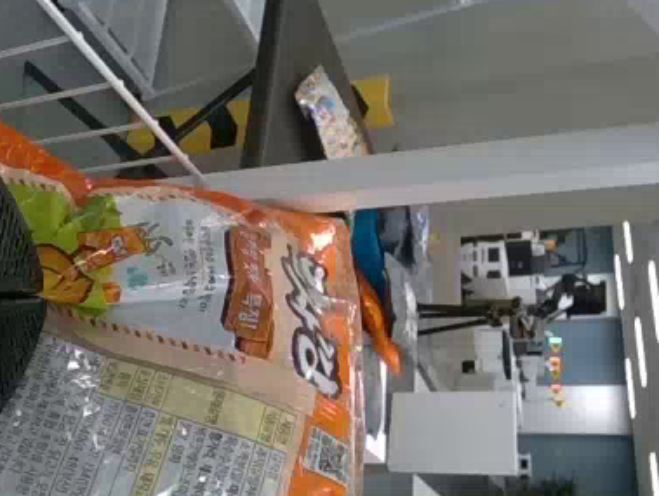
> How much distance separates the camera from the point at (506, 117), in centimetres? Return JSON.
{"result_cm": 183.7}
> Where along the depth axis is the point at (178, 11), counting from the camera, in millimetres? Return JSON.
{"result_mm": 2200}
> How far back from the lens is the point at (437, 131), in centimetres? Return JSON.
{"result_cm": 190.4}
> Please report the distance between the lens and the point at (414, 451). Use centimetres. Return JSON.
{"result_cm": 471.6}
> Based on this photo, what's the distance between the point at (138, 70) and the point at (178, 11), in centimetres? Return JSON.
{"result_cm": 29.2}
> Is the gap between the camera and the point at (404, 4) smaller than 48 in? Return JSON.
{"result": false}
